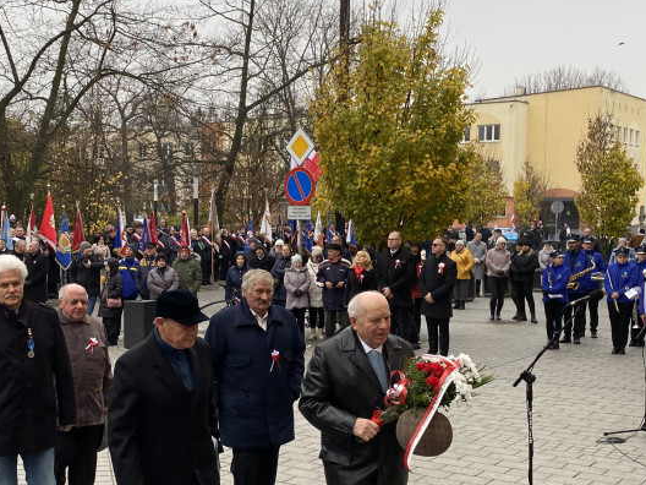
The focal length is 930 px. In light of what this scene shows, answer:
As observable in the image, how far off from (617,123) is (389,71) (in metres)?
63.8

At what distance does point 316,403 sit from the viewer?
16.3ft

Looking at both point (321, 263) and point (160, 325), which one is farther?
point (321, 263)

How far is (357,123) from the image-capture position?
17715 millimetres

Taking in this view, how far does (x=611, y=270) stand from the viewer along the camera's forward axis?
1717cm

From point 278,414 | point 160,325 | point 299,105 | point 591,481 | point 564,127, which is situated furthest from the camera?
point 564,127

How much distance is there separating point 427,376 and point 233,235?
80.4 ft

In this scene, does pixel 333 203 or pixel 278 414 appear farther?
pixel 333 203

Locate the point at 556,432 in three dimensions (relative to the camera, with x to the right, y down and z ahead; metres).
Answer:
(2.48, 2.05, 10.32)

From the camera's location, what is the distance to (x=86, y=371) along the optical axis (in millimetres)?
6822

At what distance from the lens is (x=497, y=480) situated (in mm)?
8320

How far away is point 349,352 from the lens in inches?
197

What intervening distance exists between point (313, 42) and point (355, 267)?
60.9 feet

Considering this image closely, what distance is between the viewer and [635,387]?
43.8 ft

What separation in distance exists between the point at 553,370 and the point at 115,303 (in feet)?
23.3

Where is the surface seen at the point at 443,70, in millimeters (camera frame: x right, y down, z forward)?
(2272, -3290, 18371)

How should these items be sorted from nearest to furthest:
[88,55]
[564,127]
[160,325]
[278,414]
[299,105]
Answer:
[160,325] → [278,414] → [88,55] → [299,105] → [564,127]

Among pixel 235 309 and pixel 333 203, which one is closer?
pixel 235 309

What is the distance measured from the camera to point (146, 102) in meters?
26.3

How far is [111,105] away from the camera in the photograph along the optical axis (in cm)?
3547

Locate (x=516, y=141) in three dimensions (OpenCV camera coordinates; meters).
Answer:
(15.11, -7.93, 76.15)

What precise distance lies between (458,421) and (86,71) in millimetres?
18316

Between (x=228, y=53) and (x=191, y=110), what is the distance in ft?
6.67
